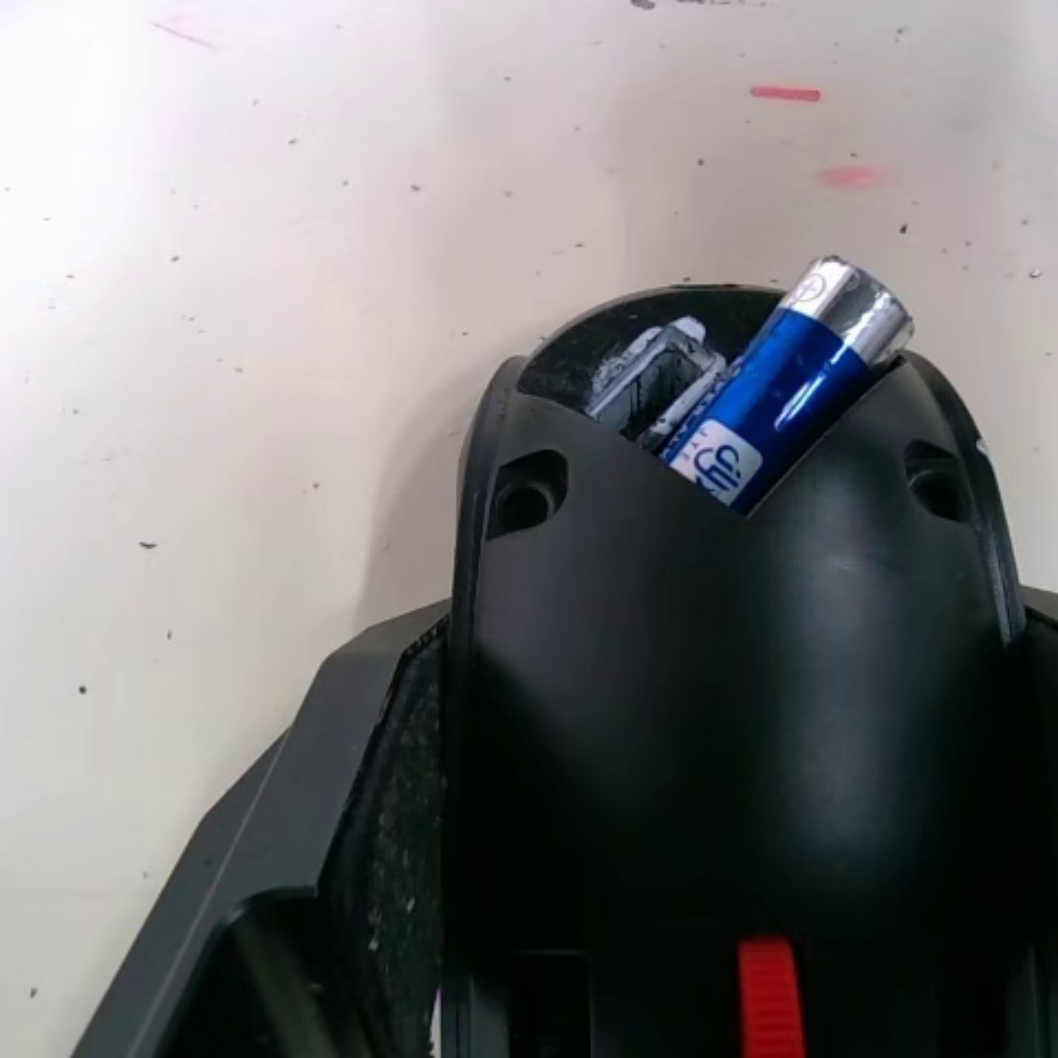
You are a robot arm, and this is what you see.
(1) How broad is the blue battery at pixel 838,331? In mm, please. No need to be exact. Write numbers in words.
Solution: Twelve millimetres.
